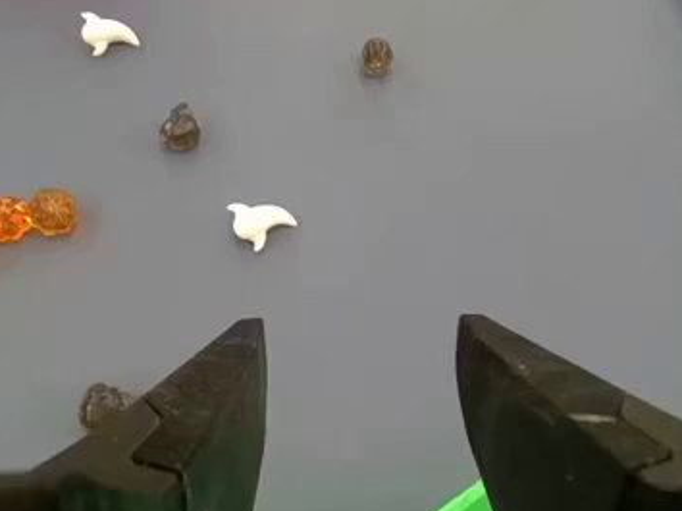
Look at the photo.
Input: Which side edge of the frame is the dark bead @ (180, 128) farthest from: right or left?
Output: right
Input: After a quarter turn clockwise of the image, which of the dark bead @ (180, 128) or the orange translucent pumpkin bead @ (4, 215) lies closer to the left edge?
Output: the orange translucent pumpkin bead
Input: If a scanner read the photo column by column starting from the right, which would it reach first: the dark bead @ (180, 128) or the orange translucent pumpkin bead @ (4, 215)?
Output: the dark bead
